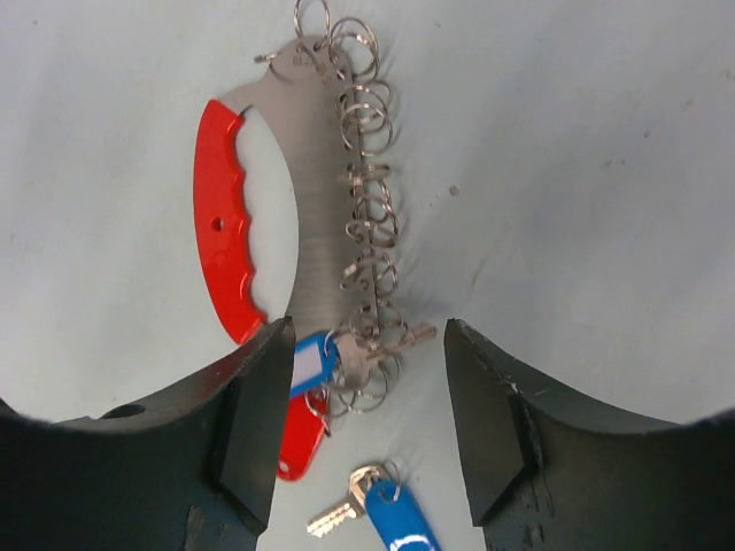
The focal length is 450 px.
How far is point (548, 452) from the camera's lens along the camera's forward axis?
0.063m

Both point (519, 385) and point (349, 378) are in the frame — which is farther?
point (349, 378)

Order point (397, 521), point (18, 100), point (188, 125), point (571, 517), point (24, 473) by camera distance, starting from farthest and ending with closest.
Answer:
point (18, 100) > point (188, 125) > point (397, 521) > point (571, 517) > point (24, 473)

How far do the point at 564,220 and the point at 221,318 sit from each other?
0.529 feet

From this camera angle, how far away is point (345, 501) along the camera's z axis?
208mm

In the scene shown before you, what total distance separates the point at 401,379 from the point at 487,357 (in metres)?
0.094

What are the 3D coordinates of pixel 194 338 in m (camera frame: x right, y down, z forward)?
(-0.091, 0.031, 0.229)

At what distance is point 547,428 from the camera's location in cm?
6.4

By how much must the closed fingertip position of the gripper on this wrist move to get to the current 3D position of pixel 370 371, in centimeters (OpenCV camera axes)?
(0.0, 2.5, 5.0)

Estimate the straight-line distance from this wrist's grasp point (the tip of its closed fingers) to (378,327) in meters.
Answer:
0.048

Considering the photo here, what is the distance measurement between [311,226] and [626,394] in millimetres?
145

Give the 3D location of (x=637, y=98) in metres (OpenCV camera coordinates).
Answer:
(0.096, -0.065, 0.161)

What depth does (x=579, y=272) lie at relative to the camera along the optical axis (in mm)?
170

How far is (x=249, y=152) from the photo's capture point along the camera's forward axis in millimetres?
213

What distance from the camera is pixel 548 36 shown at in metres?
0.169

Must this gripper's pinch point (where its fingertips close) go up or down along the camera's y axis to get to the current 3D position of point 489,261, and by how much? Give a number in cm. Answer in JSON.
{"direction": "up", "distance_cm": 2.4}

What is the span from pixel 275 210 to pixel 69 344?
15.6cm

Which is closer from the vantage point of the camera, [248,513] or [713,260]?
[248,513]

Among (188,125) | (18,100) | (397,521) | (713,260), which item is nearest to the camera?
(713,260)

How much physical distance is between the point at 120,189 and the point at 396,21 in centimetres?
16.6

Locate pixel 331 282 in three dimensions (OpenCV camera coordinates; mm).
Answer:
(-19, 2, 203)

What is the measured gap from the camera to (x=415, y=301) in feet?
0.628

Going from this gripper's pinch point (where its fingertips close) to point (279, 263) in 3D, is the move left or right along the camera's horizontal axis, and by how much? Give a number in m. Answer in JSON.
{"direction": "left", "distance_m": 0.042}

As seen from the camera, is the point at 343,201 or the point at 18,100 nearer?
the point at 343,201

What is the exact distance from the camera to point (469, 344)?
0.116m

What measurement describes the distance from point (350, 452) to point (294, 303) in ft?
0.240

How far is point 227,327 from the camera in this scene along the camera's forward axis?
21.9cm
